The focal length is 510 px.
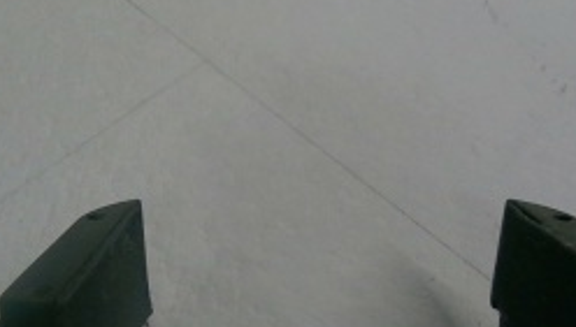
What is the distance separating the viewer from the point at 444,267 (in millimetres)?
124

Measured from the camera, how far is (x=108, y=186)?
127 mm

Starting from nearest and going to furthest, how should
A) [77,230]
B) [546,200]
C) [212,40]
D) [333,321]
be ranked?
[77,230] → [333,321] → [546,200] → [212,40]

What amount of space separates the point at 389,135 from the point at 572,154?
5.4 cm

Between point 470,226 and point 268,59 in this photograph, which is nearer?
point 470,226

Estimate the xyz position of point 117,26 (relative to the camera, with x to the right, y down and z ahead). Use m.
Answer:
(-0.053, -0.042, 0.157)

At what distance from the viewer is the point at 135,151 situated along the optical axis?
133 millimetres

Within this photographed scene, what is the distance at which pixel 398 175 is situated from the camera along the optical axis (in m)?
0.138

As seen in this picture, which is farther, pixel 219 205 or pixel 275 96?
pixel 275 96

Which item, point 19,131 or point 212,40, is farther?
point 212,40

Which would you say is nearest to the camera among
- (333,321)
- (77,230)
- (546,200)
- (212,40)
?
(77,230)

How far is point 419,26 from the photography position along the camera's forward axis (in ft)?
0.560

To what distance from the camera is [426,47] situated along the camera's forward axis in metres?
0.165

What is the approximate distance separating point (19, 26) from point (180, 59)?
0.050m

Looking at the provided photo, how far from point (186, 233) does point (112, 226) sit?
4.2 cm

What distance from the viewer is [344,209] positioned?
0.426 ft

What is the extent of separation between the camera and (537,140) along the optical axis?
0.490 ft

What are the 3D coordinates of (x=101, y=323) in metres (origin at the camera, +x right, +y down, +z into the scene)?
(-0.028, 0.024, 0.072)

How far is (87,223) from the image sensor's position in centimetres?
8.1

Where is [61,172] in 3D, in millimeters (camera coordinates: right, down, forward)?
(-58, 2, 127)

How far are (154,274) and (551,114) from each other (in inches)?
4.89

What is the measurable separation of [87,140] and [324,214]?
0.066 meters
